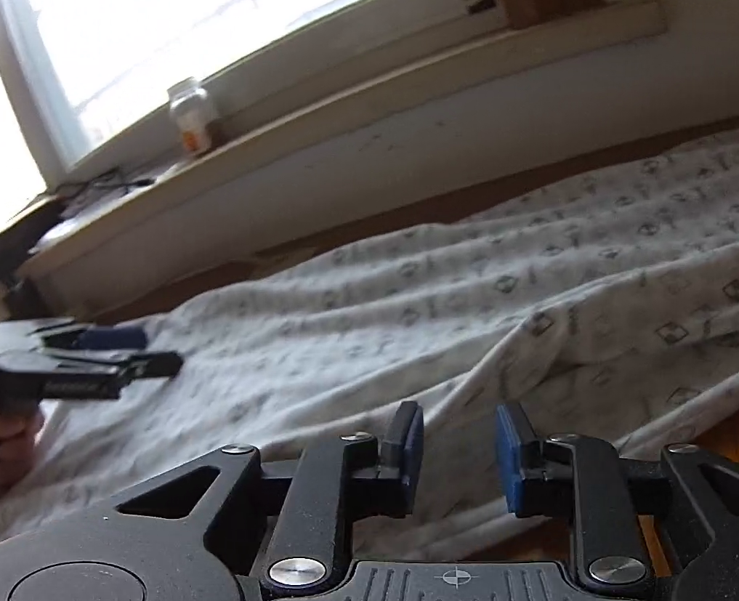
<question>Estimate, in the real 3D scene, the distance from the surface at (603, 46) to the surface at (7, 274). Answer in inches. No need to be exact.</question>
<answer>My estimate is 30 inches.</answer>
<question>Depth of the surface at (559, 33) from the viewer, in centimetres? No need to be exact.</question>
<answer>It's about 35 centimetres away.</answer>
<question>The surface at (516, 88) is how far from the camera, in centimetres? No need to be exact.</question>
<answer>Around 41 centimetres.</answer>
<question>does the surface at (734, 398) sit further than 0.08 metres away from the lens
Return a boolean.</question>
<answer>true</answer>
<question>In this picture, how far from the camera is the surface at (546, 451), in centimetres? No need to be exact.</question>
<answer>10 centimetres.</answer>
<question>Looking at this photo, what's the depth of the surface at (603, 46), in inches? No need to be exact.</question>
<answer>14 inches from the camera.</answer>
